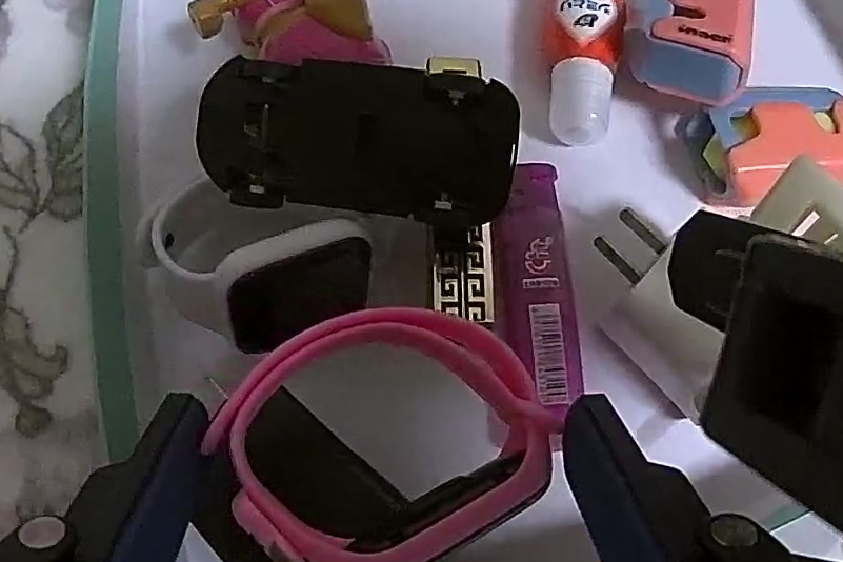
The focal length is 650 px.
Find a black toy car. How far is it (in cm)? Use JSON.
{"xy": [356, 135], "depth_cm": 14.4}
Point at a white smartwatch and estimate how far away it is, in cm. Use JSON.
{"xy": [258, 277], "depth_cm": 14.3}
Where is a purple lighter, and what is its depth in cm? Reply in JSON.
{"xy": [543, 284], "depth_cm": 16.6}
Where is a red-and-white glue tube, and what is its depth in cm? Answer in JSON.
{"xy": [583, 32], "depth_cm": 19.0}
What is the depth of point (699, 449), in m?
0.160
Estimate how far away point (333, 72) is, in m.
0.144
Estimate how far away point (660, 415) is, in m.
0.164
